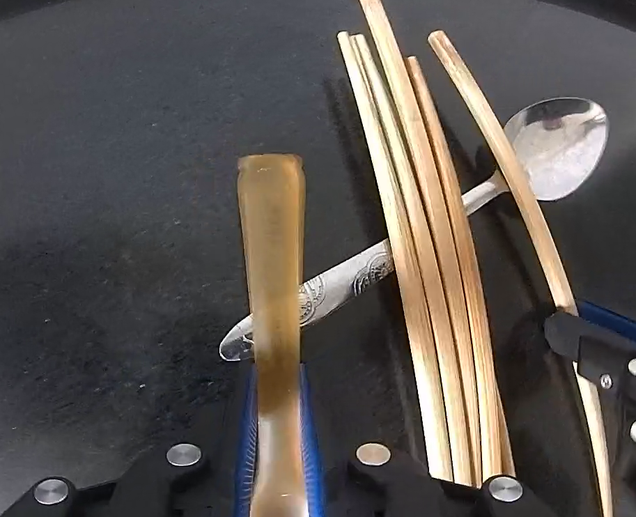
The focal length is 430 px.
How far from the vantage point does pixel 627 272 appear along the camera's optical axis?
0.635ft

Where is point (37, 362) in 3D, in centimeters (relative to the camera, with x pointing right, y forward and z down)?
(-9.6, 12.3, 3.5)

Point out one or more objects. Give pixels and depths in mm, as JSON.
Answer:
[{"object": "amber plastic spoon", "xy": [274, 302], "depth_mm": 109}]

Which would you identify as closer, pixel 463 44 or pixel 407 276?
pixel 407 276

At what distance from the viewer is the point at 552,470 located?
0.521 ft

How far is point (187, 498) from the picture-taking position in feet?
0.222

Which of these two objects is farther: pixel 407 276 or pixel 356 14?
pixel 356 14

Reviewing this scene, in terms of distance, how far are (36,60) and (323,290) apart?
0.159 meters

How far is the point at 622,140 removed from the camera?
217mm

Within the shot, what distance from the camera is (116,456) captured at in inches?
4.80

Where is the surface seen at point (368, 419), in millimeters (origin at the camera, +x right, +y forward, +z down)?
(19, 147, 57)

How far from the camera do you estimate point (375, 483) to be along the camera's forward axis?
0.072m

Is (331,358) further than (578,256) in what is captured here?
No

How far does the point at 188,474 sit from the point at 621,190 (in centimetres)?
25.8

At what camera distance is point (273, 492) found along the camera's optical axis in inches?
4.18

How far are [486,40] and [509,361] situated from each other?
0.547 ft

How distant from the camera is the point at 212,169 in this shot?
0.501 feet

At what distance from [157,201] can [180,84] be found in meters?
0.051
